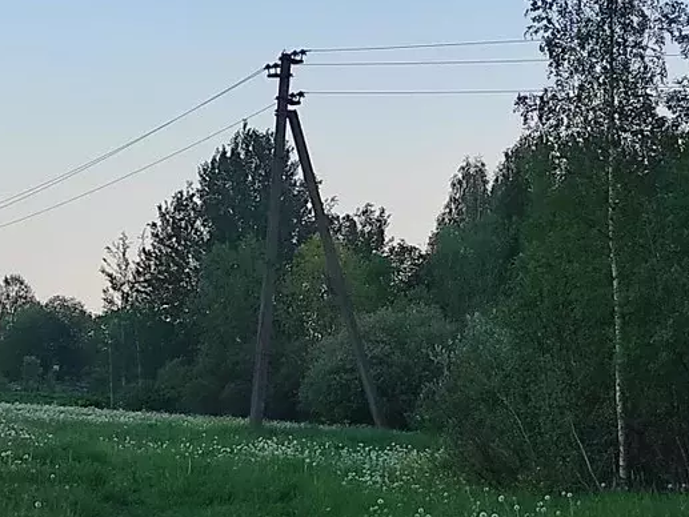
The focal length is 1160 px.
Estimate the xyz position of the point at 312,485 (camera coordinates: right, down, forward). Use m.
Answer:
(-0.44, 3.18, 16.65)

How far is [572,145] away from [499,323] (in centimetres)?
359

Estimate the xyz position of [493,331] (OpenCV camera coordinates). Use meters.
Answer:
(3.09, 1.49, 24.05)

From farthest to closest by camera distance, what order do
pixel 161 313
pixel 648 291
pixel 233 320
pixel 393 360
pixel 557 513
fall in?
pixel 161 313, pixel 233 320, pixel 393 360, pixel 648 291, pixel 557 513

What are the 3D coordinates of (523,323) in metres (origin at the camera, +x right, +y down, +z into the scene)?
(3.09, 1.11, 20.09)

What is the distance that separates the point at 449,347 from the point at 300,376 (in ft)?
51.8

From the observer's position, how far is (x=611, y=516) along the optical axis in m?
14.1

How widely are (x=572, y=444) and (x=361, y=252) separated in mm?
60632

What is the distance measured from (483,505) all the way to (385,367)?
29.0 m

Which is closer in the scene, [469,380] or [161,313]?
[469,380]

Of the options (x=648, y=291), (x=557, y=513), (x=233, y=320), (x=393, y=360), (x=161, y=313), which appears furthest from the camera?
(x=161, y=313)

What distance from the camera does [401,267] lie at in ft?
263

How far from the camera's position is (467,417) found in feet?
66.9

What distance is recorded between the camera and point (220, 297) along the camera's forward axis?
65.1m

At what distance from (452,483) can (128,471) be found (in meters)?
5.36

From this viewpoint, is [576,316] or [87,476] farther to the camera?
[576,316]

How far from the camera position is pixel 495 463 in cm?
1978

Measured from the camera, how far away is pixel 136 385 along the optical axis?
66711 millimetres

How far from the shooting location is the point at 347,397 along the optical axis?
147 ft

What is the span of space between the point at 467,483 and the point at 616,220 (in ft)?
16.6

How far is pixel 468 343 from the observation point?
78.2 feet

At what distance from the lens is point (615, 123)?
1930 cm

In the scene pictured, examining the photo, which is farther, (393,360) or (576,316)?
(393,360)
